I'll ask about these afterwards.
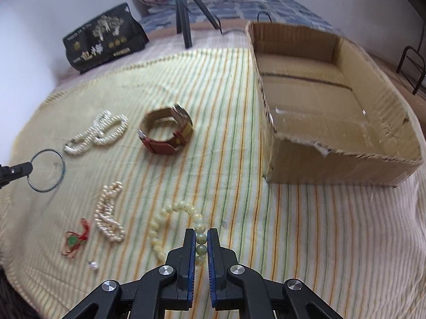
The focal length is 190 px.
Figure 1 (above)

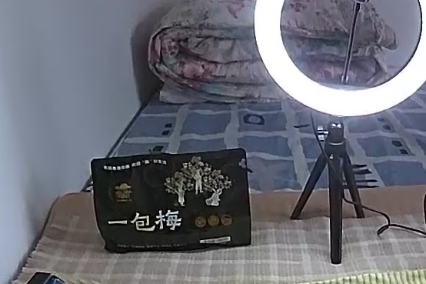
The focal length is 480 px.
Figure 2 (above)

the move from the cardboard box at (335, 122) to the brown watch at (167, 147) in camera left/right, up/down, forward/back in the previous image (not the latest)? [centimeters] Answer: 18.5 cm to the left, 3.5 cm down and 1.5 cm forward.
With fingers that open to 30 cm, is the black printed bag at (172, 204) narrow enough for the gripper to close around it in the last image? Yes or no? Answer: Yes.
